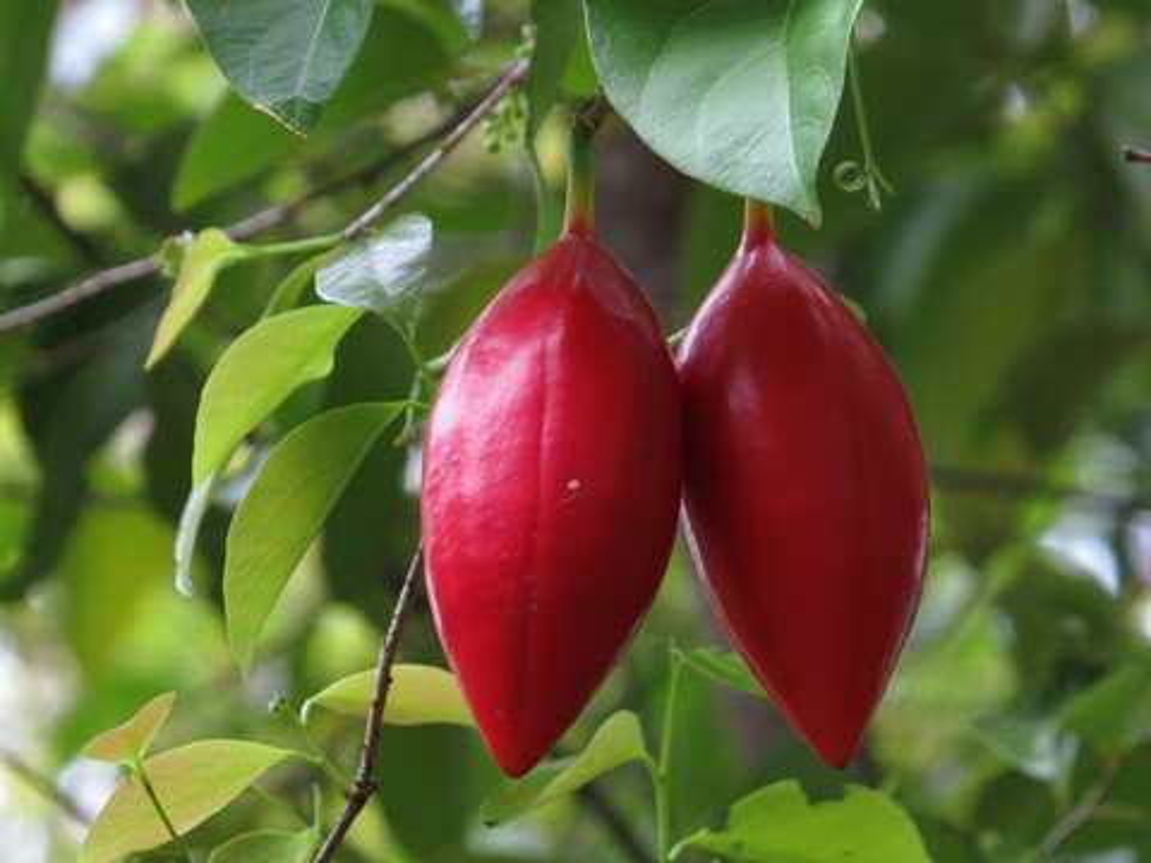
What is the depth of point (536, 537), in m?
0.884
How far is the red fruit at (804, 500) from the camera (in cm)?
89.3
